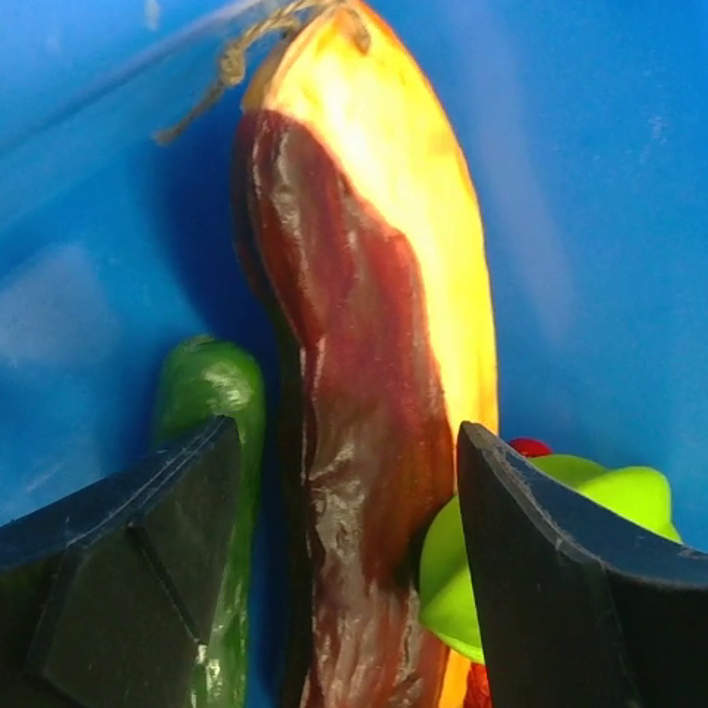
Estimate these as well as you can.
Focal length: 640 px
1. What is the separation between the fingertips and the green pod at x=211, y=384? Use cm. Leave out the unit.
3.3
